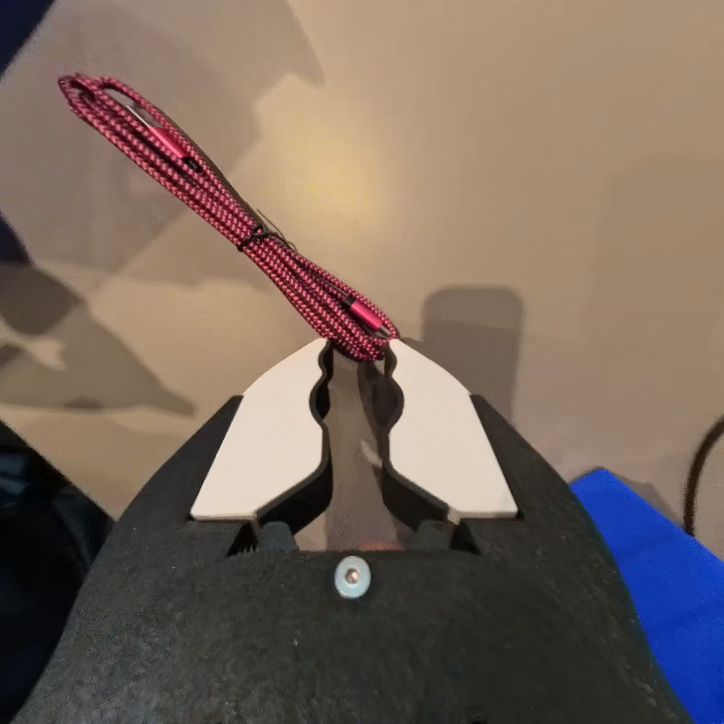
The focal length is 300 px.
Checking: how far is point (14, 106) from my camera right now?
~14cm
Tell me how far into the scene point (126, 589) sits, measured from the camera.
~5cm
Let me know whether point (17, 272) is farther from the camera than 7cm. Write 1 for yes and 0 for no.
1
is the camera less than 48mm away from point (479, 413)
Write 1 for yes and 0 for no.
0
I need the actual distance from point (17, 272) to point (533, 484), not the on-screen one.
~27cm
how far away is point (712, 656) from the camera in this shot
~9cm
